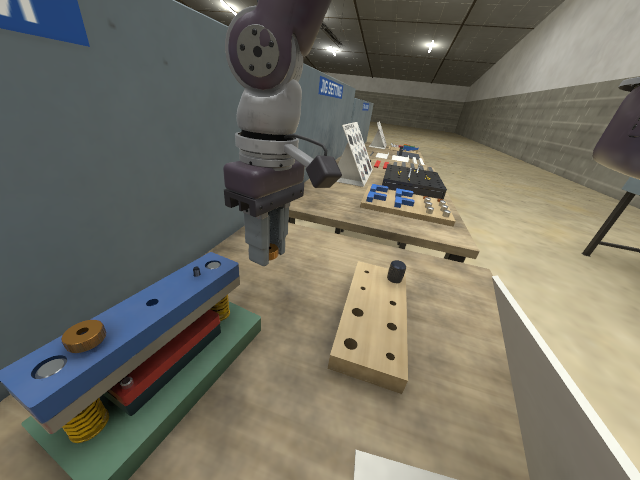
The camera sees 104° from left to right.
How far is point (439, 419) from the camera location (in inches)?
12.99

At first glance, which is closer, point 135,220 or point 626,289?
point 135,220

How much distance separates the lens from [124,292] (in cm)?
41.8

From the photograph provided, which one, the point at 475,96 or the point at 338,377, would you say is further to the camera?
the point at 475,96

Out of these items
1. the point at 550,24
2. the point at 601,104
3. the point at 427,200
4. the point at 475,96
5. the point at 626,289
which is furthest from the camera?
the point at 475,96

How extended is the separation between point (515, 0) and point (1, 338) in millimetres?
15554

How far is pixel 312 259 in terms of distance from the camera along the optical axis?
62.9cm

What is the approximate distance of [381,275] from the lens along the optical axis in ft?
1.790

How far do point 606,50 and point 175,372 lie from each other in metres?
11.371

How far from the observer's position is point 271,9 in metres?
0.203

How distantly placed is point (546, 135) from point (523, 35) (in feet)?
24.727

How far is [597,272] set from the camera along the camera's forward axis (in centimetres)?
241.5

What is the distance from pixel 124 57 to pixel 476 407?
68.1cm

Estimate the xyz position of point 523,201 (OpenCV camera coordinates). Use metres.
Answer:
(3.590, -0.679, 4.407)

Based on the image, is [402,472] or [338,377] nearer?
[402,472]

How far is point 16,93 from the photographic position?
0.251m

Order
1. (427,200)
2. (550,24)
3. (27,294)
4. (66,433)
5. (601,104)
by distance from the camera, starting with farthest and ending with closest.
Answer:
(550,24) → (601,104) → (427,200) → (27,294) → (66,433)

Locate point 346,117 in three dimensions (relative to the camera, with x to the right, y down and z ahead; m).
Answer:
(0.191, -0.882, 1.798)

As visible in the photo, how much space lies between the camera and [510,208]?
3952 mm

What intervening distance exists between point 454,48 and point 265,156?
19.549 m

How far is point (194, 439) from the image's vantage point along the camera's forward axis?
28.3cm

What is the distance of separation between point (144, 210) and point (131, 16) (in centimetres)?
26.7

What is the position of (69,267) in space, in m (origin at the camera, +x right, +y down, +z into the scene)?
(-0.333, 0.037, 0.332)
